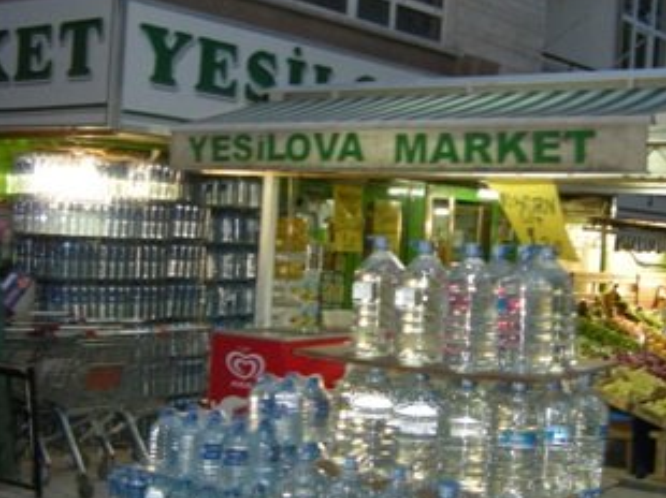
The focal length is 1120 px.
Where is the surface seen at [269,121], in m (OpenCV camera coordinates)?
(-0.46, -0.94, 8.24)

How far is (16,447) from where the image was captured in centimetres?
760

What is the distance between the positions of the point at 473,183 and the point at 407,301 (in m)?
7.46

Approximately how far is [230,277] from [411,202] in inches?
112

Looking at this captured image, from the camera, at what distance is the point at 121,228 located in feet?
31.7

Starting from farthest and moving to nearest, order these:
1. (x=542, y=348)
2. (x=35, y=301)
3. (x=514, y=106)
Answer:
(x=35, y=301), (x=514, y=106), (x=542, y=348)

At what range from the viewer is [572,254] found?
6.99 meters

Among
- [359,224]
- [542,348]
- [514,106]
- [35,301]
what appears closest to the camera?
[542,348]

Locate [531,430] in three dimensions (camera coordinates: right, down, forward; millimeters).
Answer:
(986, 900, 5520)

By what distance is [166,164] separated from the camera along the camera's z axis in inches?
408

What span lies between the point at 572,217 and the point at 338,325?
5.79 metres

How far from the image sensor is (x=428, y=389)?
5.87m

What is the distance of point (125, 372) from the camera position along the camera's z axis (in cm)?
825

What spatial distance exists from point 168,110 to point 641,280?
9.59m

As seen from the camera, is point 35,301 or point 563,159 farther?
point 35,301

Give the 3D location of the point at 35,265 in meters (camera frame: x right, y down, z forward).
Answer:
(-2.47, 0.13, 9.36)

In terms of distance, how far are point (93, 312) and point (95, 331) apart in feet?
4.00

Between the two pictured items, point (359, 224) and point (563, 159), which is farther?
point (359, 224)

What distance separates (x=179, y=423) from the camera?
657 cm

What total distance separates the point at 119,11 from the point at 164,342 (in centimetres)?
277

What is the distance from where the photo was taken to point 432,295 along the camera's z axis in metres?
6.00

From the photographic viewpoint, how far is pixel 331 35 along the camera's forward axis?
11794mm
